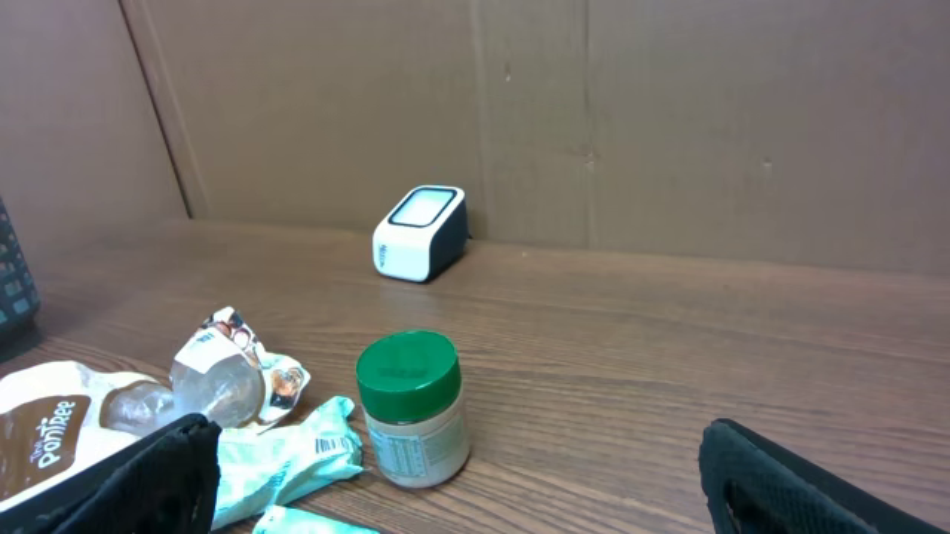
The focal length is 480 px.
1. is the gripper right of the green-lidded jar seen at (407, 365)
Format: JSON
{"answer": true}
2. if the hand moves 10 cm straight ahead, does it still fall short of the green-lidded jar seen at (407, 365)
Format: JSON
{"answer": true}
